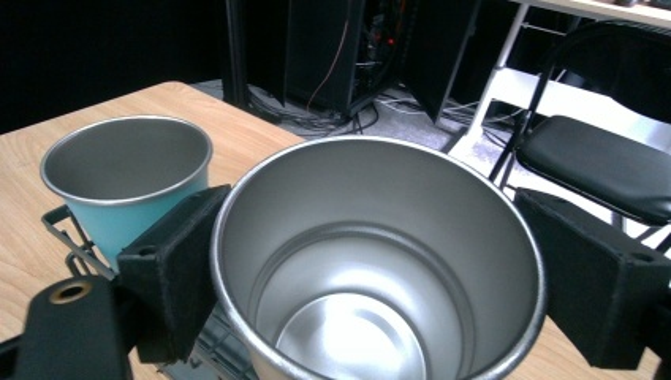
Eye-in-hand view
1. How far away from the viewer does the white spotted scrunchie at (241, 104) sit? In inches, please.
not in view
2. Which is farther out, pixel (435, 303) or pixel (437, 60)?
pixel (437, 60)
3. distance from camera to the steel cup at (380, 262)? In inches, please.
4.9
